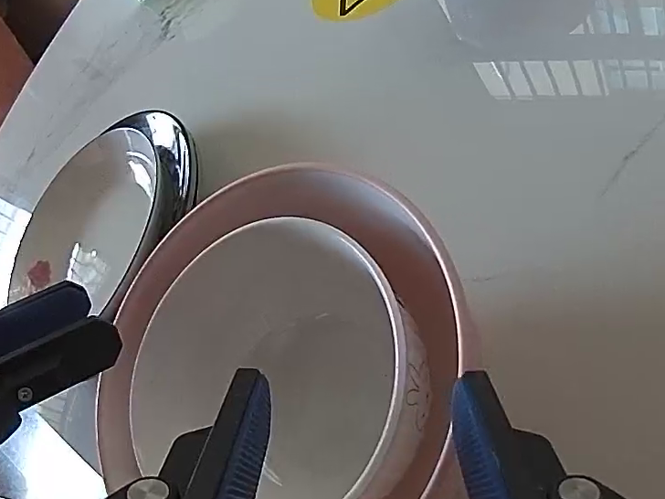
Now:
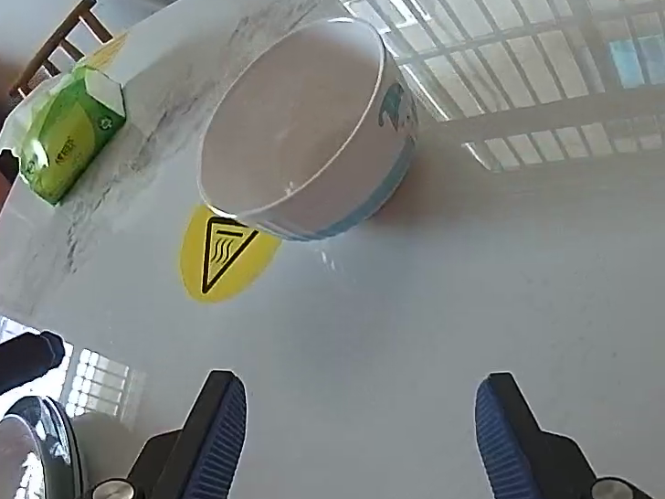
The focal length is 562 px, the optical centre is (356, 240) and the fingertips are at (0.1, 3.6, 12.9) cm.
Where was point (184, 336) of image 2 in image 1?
[318, 51]
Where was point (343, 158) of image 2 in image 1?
out of view
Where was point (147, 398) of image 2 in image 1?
[274, 108]
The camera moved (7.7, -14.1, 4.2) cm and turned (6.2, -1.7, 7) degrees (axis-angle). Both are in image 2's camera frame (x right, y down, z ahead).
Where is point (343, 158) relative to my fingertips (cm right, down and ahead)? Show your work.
In image 1: out of view, so can't triangulate
Depth by eye ≈ 21.6 cm
Right of the camera = (x - centre x) · depth / focal length = (343 - 356) · 21.6 / 562 = -0.5 cm
Down from the camera = (y - centre y) · depth / focal length = (158 - 240) · 21.6 / 562 = -3.2 cm
From the fingertips = (right, down, depth) - fingertips = (-0.5, -3.2, 21.6) - (0.1, 3.6, 12.9) = (-0.6, -6.8, 8.7) cm
Would closing now pinch that exact spot? no
